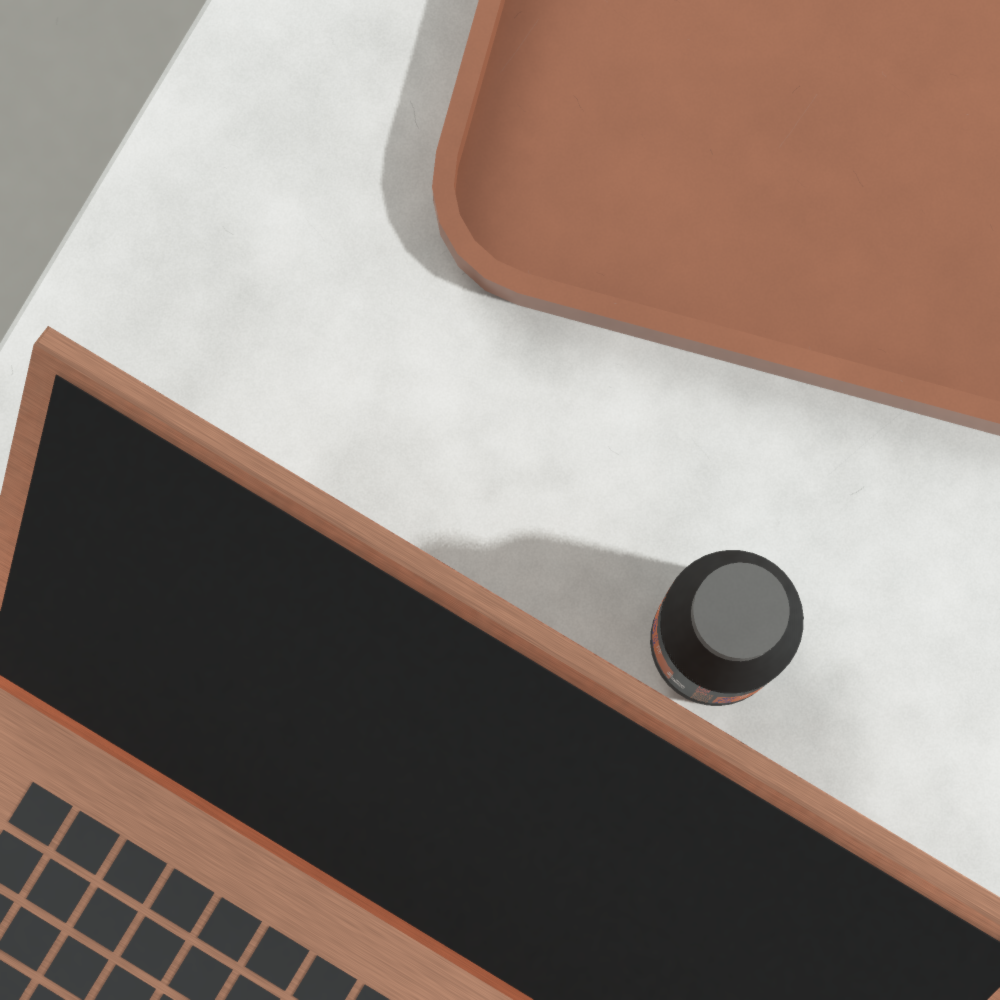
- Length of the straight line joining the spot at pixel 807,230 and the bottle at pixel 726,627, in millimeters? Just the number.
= 196
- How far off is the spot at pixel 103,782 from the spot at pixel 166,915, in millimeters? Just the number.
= 50
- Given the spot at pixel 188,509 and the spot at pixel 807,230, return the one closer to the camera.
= spot at pixel 188,509
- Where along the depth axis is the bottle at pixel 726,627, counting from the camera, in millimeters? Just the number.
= 1060
